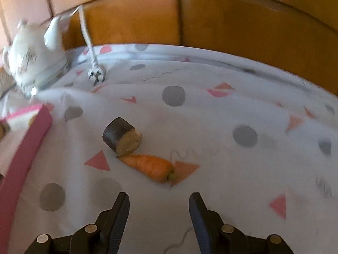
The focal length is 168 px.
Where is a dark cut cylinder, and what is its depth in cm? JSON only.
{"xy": [122, 138], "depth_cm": 14.7}
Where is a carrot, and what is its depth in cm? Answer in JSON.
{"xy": [150, 167], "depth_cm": 13.9}
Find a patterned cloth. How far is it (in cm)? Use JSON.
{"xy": [244, 179], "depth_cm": 14.3}
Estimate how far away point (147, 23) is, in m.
0.278
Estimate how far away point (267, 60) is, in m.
0.243
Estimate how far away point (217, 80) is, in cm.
24.0
